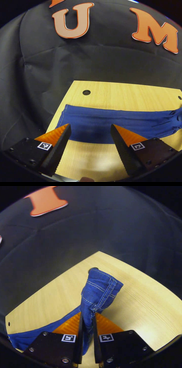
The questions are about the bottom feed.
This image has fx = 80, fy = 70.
Measured point to point, the table at x=145, y=304 and pixel x=106, y=255 are 0.389 metres apart.
Measured point to point, pixel x=58, y=332 and the bunched waistband at x=100, y=288 are 0.087 metres apart.
Measured point to point, pixel x=110, y=240 and pixel x=119, y=263 are 0.193 metres apart.
Measured point to point, pixel x=112, y=246 and pixel x=117, y=234 are 0.106 metres apart.
Given the bunched waistband at x=100, y=288 and the table at x=145, y=304, the farther one from the lens is the table.
